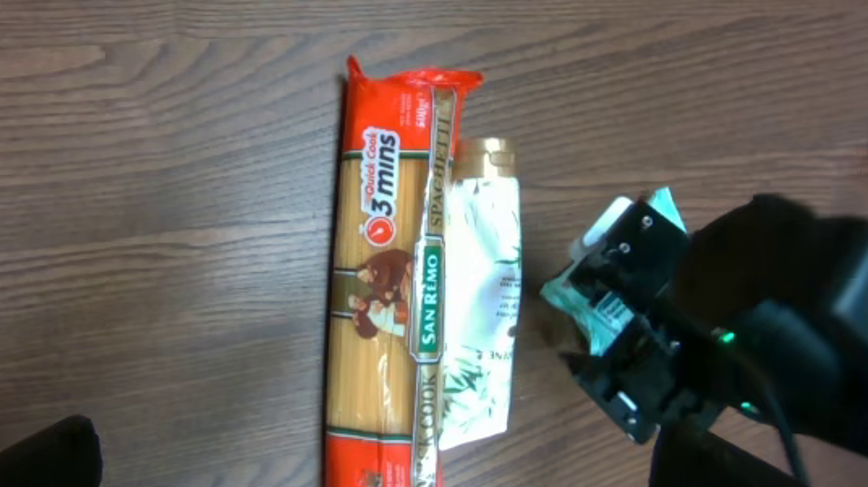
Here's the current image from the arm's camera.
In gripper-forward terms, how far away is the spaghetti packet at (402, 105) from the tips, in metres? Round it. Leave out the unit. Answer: 0.27
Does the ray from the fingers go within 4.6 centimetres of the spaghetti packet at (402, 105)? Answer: yes
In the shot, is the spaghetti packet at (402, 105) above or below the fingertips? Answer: above
